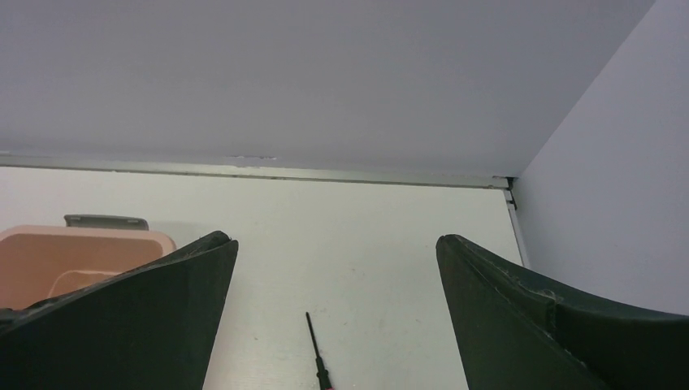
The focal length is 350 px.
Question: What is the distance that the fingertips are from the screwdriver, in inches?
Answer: About 15.1 inches.

